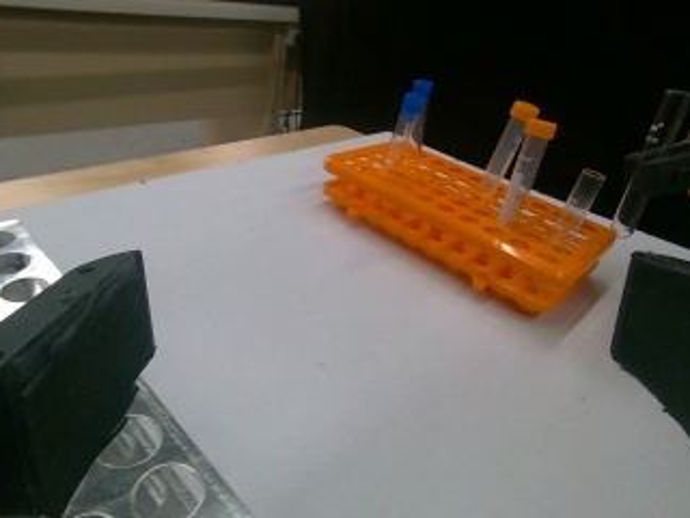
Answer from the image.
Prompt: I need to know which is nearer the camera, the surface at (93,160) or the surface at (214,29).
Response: The surface at (214,29)

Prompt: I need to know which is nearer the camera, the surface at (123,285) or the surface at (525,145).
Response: The surface at (123,285)

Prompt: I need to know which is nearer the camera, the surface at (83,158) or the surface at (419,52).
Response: The surface at (419,52)

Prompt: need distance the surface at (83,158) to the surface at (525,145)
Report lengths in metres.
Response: Approx. 1.98m

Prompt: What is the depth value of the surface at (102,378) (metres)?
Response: Approx. 0.07m

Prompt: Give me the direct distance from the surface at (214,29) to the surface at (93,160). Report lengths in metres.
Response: Approx. 0.78m

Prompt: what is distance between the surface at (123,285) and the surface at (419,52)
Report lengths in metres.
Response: Approx. 1.41m

